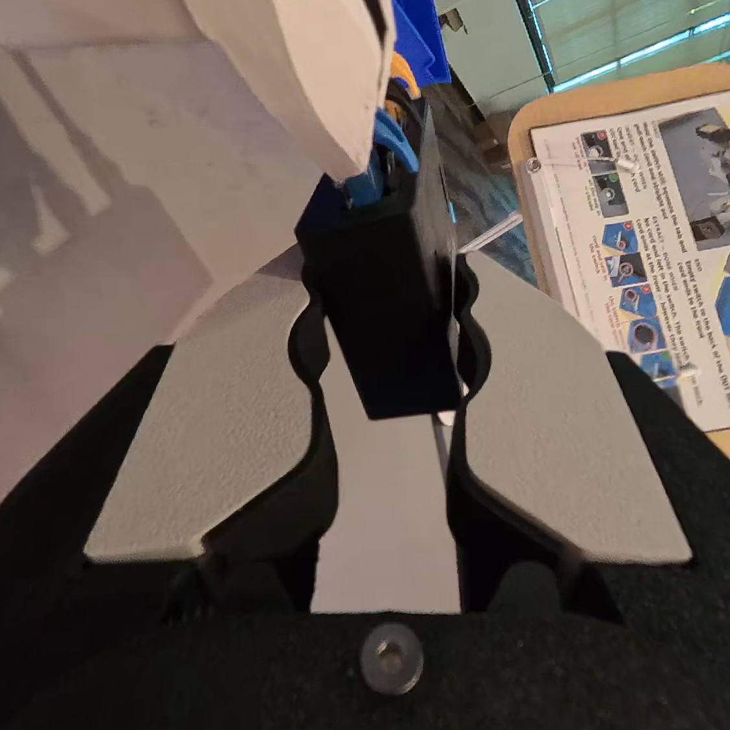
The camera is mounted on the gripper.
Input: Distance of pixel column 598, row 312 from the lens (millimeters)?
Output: Approximately 421 mm.
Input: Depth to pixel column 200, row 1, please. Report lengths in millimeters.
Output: Approximately 61 mm.
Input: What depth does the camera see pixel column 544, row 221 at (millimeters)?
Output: Approximately 417 mm.
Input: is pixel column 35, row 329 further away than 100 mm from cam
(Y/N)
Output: Y.
